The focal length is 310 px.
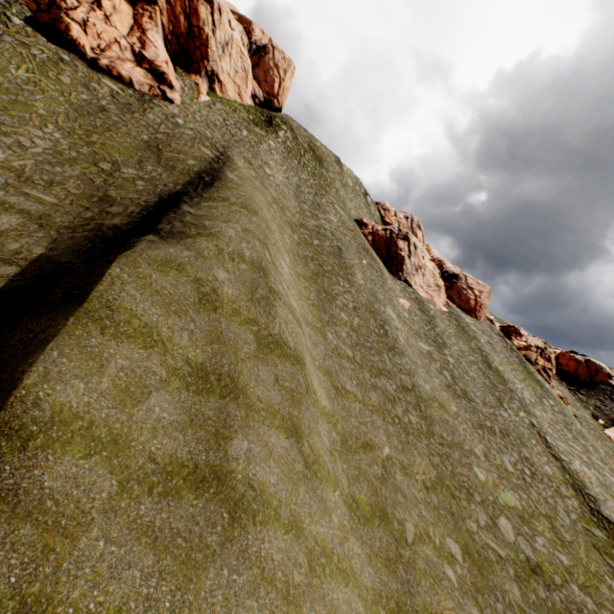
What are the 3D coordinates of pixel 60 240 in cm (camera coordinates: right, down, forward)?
(-1270, -344, 1584)

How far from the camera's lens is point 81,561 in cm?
649

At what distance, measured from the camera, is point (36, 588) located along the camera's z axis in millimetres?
5965

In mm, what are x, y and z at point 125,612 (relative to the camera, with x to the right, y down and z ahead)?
(-3764, 6326, 6355)

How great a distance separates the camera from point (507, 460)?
25000 mm

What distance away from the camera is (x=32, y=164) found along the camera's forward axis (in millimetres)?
19297

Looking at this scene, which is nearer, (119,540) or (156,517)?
(119,540)

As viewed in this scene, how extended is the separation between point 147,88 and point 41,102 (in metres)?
12.5

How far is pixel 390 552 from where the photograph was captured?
13898 mm

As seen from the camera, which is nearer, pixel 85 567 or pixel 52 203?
pixel 85 567

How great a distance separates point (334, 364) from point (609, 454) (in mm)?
42664

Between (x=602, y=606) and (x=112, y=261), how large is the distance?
32527 mm

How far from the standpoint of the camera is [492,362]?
37.4m

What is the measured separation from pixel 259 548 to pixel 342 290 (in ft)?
72.0

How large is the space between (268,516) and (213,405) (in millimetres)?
3891

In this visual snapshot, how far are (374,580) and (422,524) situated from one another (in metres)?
5.13

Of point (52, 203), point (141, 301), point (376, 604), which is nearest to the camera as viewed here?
point (141, 301)

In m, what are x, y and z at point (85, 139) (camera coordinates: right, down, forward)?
(-16.80, -12.72, 23.33)

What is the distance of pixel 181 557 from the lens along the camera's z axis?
7.49m

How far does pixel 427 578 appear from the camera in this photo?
14180 millimetres

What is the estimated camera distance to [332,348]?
21.5 metres

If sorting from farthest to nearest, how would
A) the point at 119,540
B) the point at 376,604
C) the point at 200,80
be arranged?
the point at 200,80, the point at 376,604, the point at 119,540

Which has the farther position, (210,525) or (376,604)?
(376,604)
